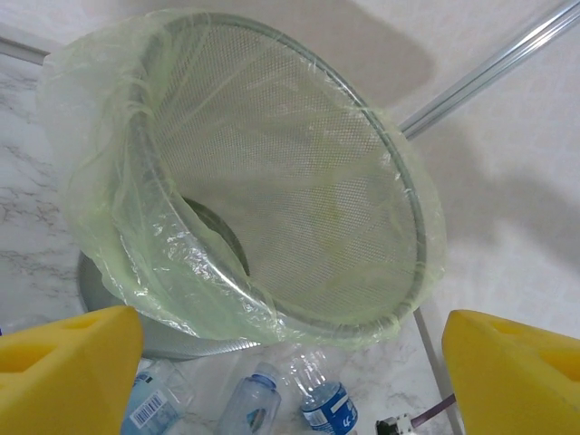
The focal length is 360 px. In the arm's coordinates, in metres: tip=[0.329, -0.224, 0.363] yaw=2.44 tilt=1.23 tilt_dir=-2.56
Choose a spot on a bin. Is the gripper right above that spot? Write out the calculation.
Bin: pixel (272, 163)
Going straight down, the gripper lands at: (57, 419)
Error right in the image: about 0.113 m
Error up in the image: about 0.266 m
Image right, in the arm's axes = (cos(yaw), sin(yaw)) = (cos(2.44), sin(2.44)) = (-0.764, 0.645)
Image up, in the arm's axes = (-sin(yaw), cos(yaw)) = (-0.645, -0.764)
Move = error right * image right + error up * image up = 0.113 * (-0.764, 0.645) + 0.266 * (-0.645, -0.764) = (-0.258, -0.130) m
New position = tip + move = (0.329, -0.224) + (-0.258, -0.130) = (0.071, -0.354) m
Distance to move = sqrt((-0.258)^2 + (-0.130)^2) = 0.289 m
Lined up (within 0.02 m)? 0.289 >= 0.02, so no
